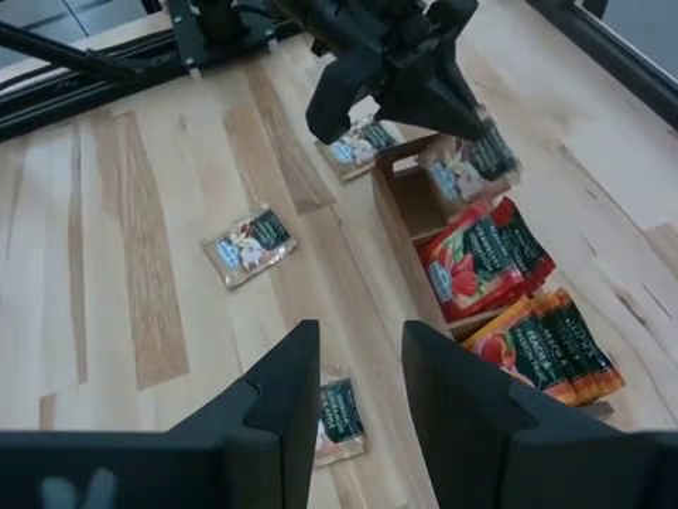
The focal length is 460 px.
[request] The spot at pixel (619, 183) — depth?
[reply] Looks like 0.418 m.
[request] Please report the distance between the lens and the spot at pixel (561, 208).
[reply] Around 0.412 m.
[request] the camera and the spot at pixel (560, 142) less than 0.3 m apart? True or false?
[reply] False.
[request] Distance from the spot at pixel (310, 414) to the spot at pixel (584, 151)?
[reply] About 0.447 m.
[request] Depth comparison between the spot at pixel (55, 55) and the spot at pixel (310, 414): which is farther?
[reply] The spot at pixel (55, 55) is more distant.
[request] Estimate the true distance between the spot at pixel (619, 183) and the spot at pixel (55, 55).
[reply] 0.615 m
